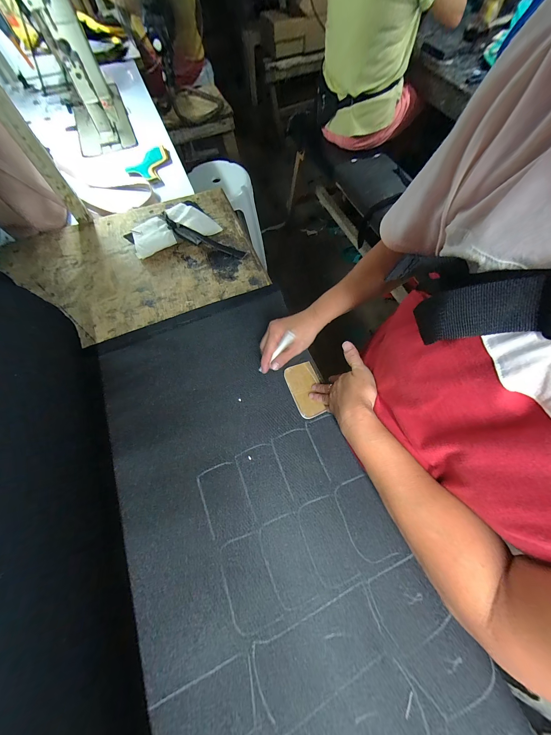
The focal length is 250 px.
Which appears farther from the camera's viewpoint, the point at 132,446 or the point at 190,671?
the point at 132,446

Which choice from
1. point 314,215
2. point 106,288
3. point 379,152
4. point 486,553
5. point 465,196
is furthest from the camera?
point 314,215

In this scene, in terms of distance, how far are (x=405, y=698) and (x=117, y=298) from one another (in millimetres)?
789

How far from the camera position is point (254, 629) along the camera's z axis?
323mm

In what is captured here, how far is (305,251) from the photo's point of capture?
1591 millimetres

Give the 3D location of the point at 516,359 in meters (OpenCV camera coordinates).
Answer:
(0.148, -0.005, 0.151)

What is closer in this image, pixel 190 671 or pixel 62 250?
pixel 190 671

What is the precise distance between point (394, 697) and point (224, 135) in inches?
82.33

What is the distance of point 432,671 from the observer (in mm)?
304

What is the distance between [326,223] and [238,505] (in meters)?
1.740

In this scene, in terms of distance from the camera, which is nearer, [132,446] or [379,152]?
[132,446]

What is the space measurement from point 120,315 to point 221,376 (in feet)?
0.879

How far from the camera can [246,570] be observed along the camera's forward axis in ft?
1.142

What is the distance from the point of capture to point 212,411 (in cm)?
44.0

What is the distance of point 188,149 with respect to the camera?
1.729m

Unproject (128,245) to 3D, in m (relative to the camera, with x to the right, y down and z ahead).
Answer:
(-0.363, -0.301, 0.604)

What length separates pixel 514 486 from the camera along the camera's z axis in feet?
0.544

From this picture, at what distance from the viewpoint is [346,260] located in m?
1.579

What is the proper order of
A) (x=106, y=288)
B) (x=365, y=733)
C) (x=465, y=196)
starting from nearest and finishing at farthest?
(x=465, y=196)
(x=365, y=733)
(x=106, y=288)

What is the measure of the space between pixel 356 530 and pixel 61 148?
4.763 feet

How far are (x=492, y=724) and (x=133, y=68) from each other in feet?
7.387

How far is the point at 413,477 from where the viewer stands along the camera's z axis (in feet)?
0.802

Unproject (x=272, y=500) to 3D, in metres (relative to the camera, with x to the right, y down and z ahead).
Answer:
(-0.005, 0.208, 0.384)
